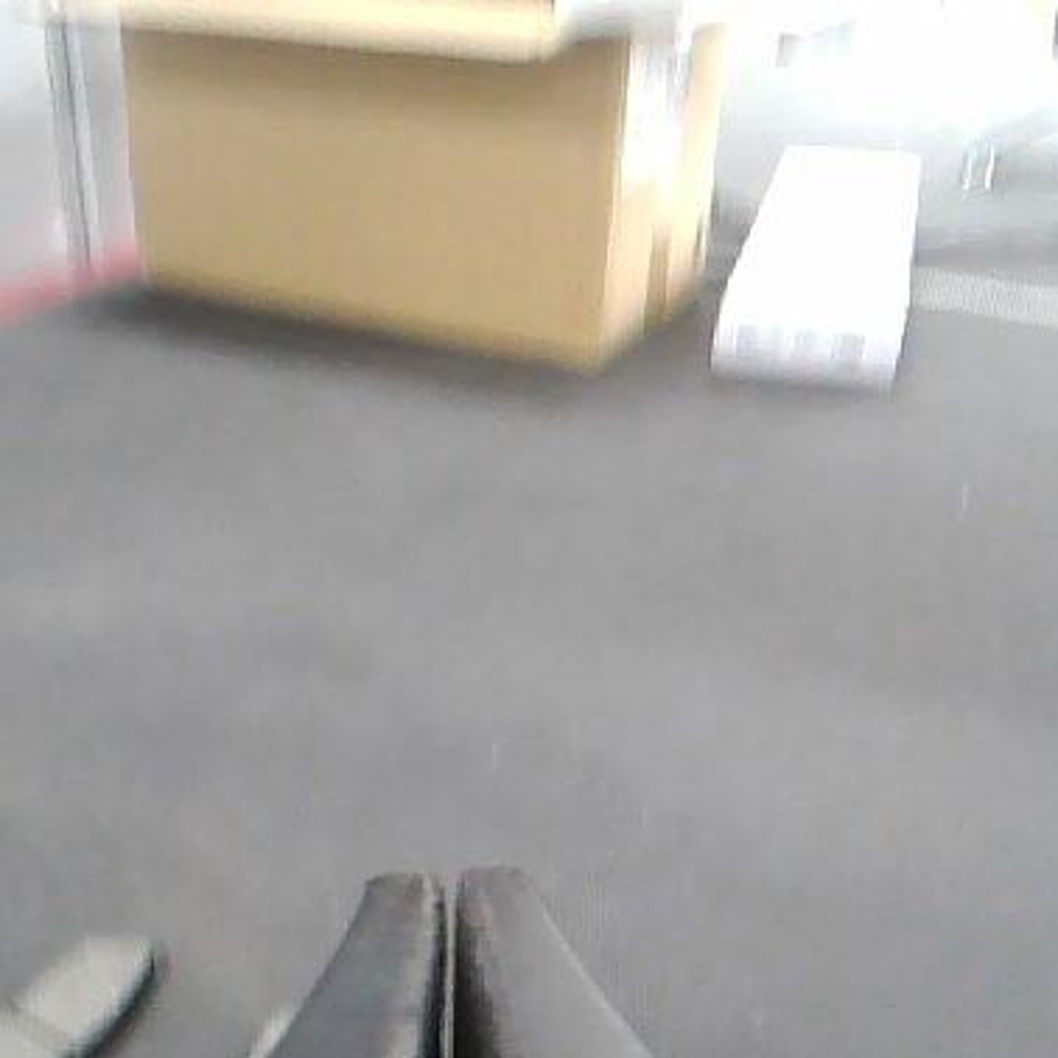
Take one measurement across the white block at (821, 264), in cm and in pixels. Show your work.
Actual size ≈ 14.2 cm
Edge pixels: (739, 256), (911, 273)
Size in the image = √((911 - 739)² + (273 - 256)²) = 173 px
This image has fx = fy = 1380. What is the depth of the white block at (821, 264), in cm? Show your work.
Depth = focal length · actual size / size in the image = 1380 · 14.2 / 173 = 113.3 cm
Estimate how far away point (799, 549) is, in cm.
81.8
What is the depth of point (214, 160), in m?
1.184
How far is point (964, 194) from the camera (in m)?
1.681
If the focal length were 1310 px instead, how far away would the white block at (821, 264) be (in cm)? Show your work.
Depth = focal length · actual size / size in the image = 1310 · 14.2 / 173 = 107.5 cm
